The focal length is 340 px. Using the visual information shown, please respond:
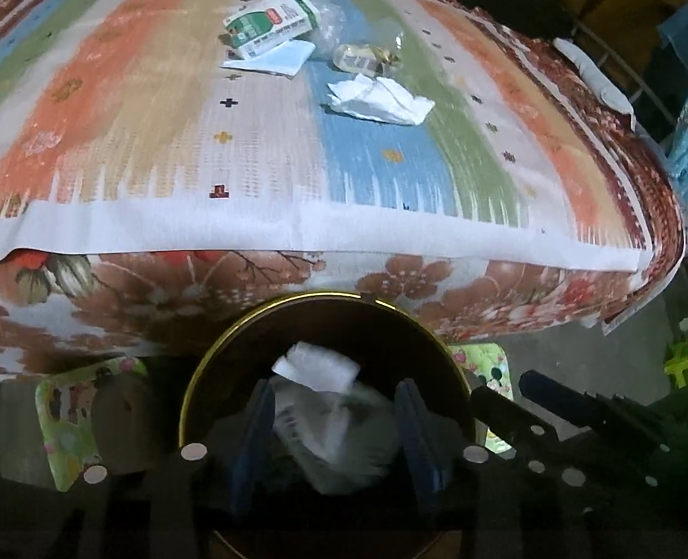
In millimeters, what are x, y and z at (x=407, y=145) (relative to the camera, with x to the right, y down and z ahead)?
(61, -129, 306)

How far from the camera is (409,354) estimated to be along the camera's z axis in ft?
1.059

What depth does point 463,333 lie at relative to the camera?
54.0 cm

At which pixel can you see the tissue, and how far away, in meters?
(378, 101), 0.317 meters

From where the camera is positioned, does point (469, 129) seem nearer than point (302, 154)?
No

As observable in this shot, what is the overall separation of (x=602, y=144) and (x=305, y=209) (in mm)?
718

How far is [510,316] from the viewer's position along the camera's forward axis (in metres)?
0.487

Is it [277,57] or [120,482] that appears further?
[277,57]

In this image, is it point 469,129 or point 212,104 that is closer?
point 212,104

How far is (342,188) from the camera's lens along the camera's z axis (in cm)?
25.9

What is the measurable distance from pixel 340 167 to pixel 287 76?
0.148 m

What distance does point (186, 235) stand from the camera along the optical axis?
0.712 feet

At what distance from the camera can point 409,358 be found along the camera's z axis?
327 millimetres

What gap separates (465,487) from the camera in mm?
63

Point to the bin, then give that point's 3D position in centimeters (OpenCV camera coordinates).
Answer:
(217,361), at (-9.5, 6.1, 23.9)

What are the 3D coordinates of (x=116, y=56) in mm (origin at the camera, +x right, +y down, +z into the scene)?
(-267, -277, 276)

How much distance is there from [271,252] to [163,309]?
0.338ft

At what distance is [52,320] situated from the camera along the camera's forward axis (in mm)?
222

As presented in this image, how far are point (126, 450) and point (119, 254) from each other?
0.985 ft
